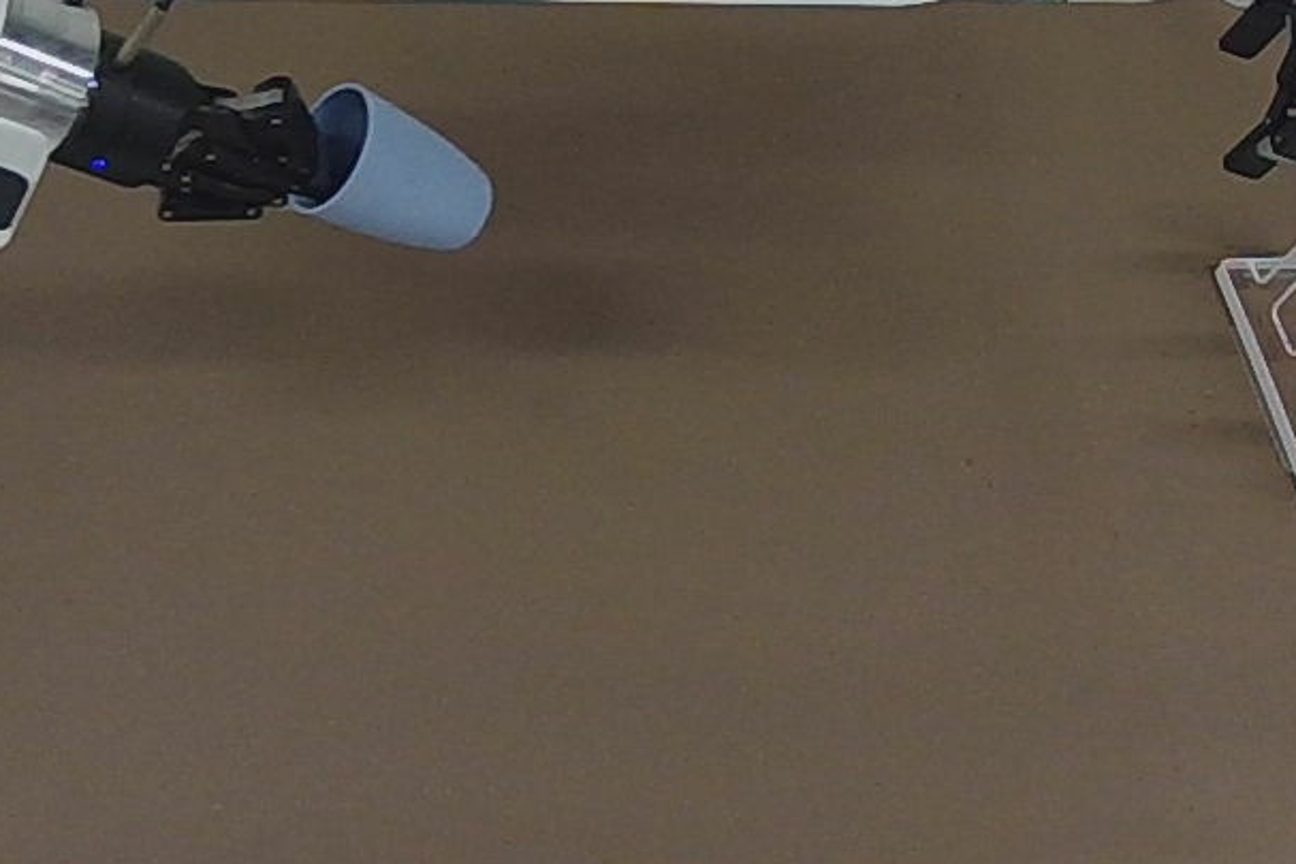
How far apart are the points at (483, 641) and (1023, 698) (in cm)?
36.0
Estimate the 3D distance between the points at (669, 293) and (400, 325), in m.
0.215
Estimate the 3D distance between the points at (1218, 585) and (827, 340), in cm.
32.0
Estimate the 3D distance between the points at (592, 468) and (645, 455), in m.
0.041
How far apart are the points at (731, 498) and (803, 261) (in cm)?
22.5
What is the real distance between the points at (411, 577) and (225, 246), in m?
0.327
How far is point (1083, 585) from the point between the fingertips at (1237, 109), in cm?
35.9
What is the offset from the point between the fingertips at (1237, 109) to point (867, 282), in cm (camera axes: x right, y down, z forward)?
-13.4, 10.5, 32.4
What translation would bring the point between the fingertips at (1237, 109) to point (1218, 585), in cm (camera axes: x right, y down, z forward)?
7.6, 31.3, 17.5
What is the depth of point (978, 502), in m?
0.951
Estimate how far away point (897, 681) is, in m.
0.877
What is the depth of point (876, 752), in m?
0.850
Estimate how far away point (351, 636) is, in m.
0.886
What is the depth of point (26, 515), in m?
0.932
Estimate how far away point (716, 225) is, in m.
1.093
